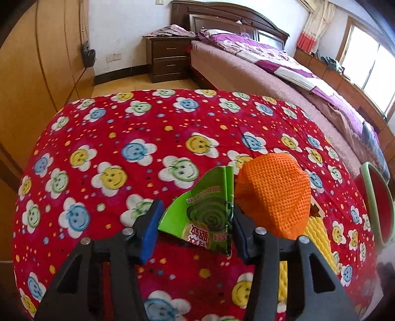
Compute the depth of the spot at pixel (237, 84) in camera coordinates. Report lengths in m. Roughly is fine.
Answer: 0.88 m or so.
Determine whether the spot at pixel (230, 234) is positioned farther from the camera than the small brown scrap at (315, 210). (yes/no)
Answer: no
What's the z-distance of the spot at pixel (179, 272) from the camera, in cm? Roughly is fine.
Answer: The camera is 9 cm from the spot at pixel (179, 272).
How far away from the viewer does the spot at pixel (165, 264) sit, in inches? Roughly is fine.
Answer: Roughly 4 in from the viewpoint.
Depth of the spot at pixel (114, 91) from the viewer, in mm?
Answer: Looks like 1254 mm.
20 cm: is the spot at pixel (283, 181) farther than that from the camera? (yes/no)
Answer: no
